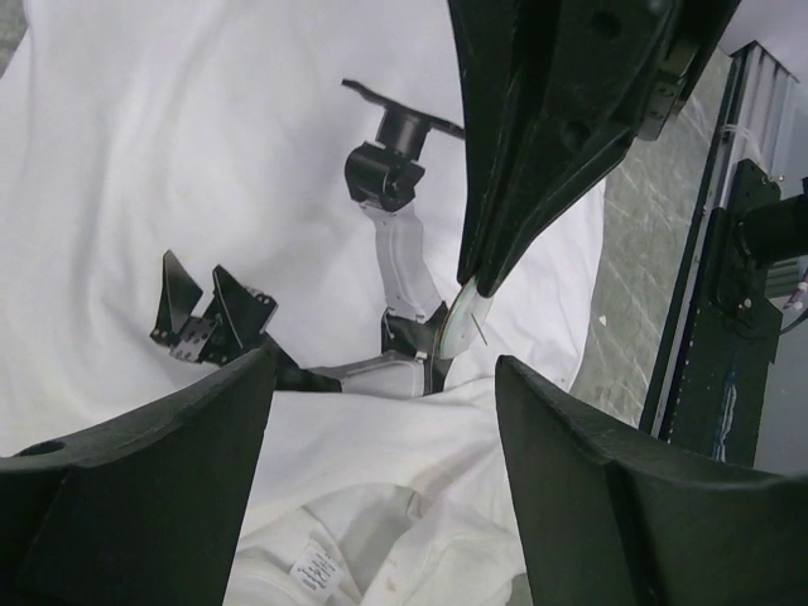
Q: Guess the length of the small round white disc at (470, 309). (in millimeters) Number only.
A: 30
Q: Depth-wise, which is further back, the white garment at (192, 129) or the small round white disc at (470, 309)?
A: white garment
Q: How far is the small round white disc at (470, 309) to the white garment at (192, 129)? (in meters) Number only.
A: 0.247
